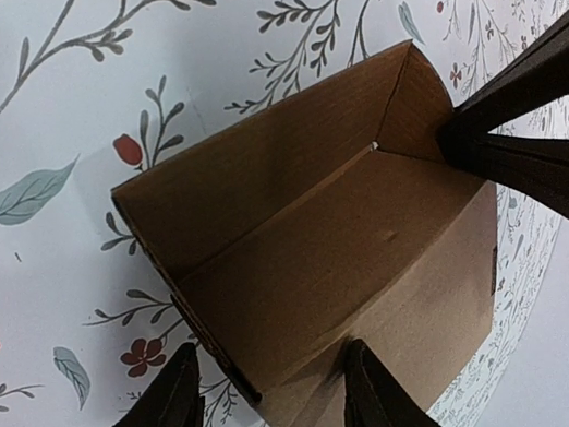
<question>Give me the side offset to the box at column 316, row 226, measured from the fingertips.</question>
<answer>right by 16 mm</answer>
<question>Please report the distance between the lens and the box.
Options: 68 mm | 126 mm</question>
<answer>126 mm</answer>
<question>In the picture from the camera on the wrist, what's the up/down difference between the box and the gripper's direction line?</question>
<answer>up by 16 mm</answer>
